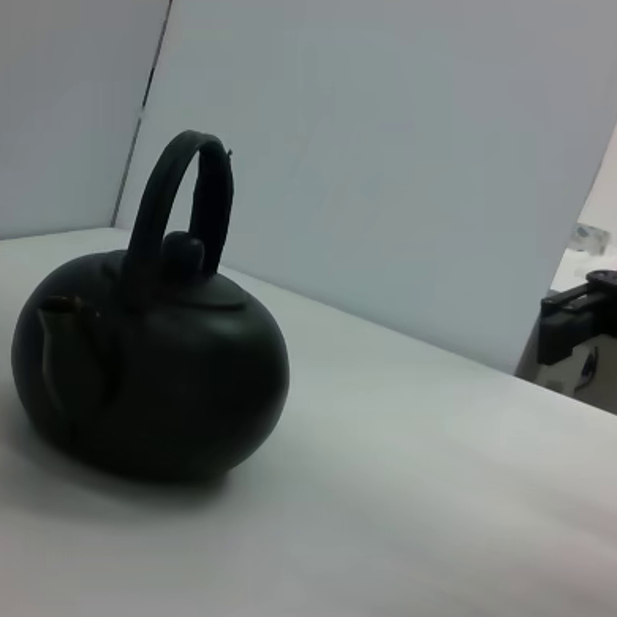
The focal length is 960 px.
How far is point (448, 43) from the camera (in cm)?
78.9
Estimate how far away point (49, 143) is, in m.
0.792
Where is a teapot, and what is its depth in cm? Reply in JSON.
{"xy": [151, 364], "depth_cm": 40.7}
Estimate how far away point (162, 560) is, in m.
0.384
